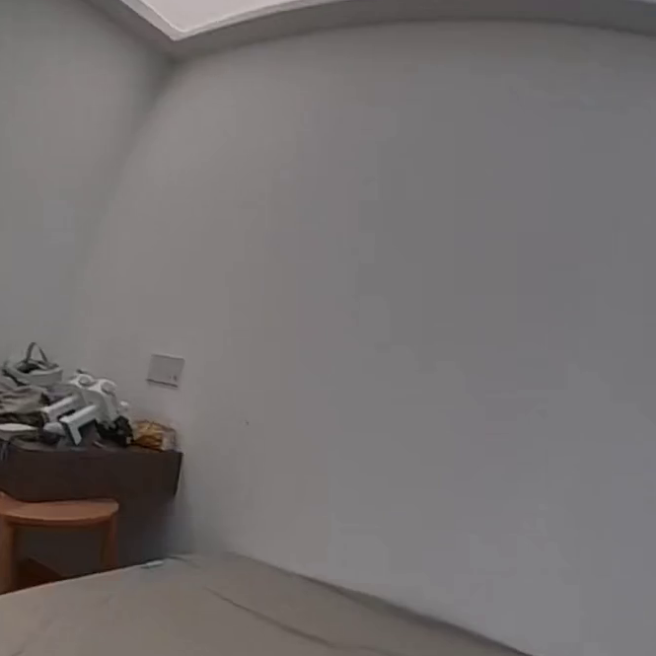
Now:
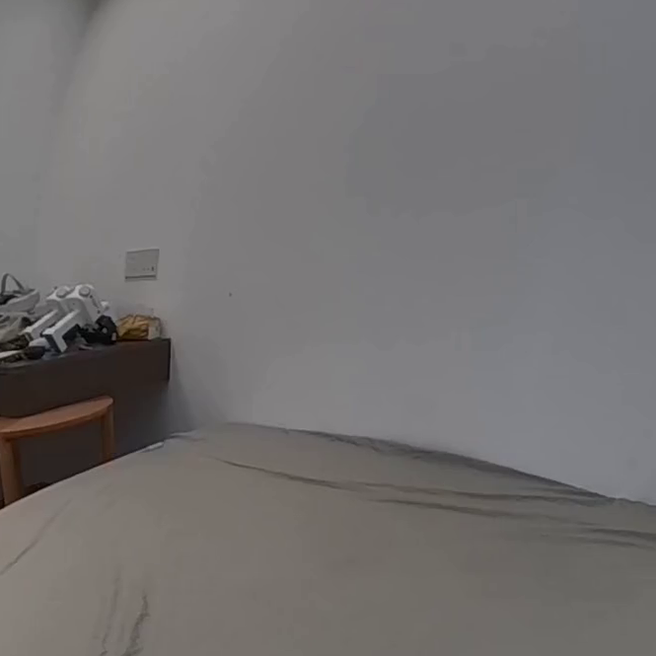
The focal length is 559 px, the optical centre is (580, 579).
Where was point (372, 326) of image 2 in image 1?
[383, 483]
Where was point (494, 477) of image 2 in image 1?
[488, 653]
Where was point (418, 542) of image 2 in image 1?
out of view
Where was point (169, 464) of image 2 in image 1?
[166, 588]
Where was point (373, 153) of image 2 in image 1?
[404, 309]
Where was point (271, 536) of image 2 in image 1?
out of view
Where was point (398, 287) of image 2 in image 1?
[413, 449]
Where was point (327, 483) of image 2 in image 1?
[323, 641]
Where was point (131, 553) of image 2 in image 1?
out of view
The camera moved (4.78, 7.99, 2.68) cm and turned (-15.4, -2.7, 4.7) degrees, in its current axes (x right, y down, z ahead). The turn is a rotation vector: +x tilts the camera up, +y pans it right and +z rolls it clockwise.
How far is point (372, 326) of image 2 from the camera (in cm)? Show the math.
Same point in image 1: (383, 483)
Lens distortion: too large to triangulate
Depth: about 131.1 cm
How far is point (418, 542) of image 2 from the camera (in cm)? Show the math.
Same point in image 1: out of view, so can't triangulate
Depth: about 97.9 cm
